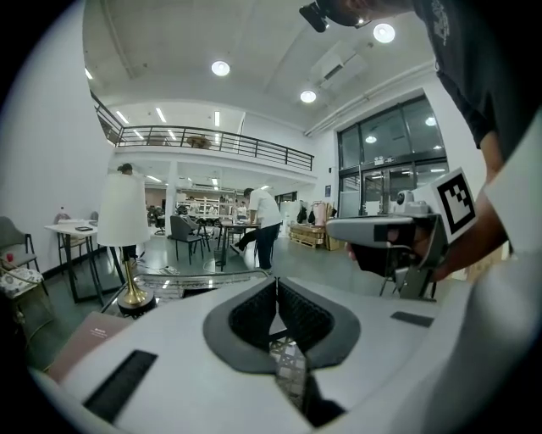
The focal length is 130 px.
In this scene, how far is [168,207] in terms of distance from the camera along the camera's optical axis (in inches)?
120.41

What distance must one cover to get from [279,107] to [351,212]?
4.99 meters

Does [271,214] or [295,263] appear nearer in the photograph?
[271,214]

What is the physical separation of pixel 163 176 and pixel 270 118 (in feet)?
17.52

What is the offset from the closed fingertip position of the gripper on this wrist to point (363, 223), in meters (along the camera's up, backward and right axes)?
(0.046, -0.010, 0.088)

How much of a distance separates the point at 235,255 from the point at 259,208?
1351mm

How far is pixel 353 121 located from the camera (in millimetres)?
3502

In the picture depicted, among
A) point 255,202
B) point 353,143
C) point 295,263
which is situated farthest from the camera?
point 353,143

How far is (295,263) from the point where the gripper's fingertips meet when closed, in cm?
252.5

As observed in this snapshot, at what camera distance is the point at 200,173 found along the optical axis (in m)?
4.51

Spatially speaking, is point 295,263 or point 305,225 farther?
point 305,225

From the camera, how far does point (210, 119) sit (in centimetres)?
492.0

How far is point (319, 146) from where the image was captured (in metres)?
4.97

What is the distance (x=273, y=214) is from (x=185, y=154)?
3.50m

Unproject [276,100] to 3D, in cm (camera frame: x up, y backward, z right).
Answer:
(472.1, -411.8, 10.7)

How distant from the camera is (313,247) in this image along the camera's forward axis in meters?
3.52

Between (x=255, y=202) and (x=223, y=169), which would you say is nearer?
(x=255, y=202)

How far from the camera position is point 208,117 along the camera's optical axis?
4.79 metres

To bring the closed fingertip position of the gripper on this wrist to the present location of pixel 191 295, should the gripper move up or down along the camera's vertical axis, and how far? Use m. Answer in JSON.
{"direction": "down", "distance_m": 0.195}

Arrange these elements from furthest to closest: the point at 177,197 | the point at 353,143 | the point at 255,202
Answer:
the point at 353,143 → the point at 177,197 → the point at 255,202

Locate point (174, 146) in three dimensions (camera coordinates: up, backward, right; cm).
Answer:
(211.3, -295.7, -298.4)

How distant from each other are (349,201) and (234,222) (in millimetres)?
3963

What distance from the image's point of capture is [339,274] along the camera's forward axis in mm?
1947

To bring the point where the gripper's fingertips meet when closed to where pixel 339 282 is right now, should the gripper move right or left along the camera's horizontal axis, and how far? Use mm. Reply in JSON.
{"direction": "right", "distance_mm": 977}

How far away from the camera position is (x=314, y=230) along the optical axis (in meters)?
3.44

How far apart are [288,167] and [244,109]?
2.82 m

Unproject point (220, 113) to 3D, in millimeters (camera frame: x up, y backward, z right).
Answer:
(4719, -4620, -2420)
